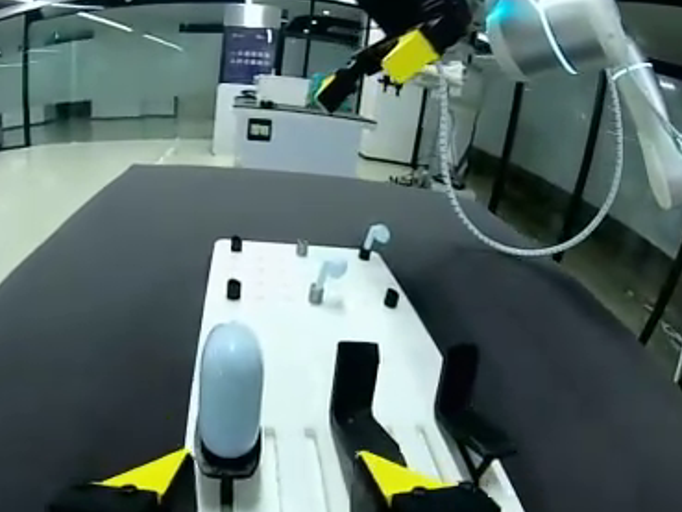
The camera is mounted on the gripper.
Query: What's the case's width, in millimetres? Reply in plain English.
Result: The real width of the case is roughly 23 mm.
